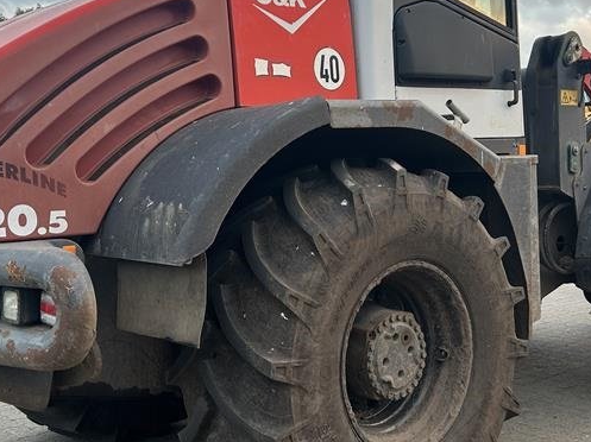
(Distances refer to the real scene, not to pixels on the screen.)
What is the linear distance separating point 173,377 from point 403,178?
3.58 feet

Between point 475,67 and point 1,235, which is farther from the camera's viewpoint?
point 475,67

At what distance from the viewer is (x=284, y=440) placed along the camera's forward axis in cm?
280

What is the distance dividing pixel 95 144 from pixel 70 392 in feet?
3.76

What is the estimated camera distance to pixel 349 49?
3645mm

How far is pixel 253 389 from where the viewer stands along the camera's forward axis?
9.48ft

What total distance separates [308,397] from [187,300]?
0.50 metres

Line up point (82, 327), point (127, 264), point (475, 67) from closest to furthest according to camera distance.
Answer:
1. point (82, 327)
2. point (127, 264)
3. point (475, 67)

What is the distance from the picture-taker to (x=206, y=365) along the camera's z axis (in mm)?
2966

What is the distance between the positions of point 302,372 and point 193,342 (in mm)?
361

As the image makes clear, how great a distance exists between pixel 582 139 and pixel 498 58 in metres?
1.00

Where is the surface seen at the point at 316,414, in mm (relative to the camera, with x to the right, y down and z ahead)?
(68, 620, 2872)

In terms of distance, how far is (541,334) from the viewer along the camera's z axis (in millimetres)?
6933

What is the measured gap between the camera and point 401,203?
311 centimetres

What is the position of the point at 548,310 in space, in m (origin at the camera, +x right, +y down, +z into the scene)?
(2.24, 0.79, 7.87)

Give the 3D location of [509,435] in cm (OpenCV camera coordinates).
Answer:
(107, 107, 449)

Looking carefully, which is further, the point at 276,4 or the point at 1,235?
the point at 276,4

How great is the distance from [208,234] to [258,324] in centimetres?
39

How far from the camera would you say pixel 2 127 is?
9.15 ft

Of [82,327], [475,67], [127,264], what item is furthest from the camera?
[475,67]

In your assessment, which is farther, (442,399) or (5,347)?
(442,399)

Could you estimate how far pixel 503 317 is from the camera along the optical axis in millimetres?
3482

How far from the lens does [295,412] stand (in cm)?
282
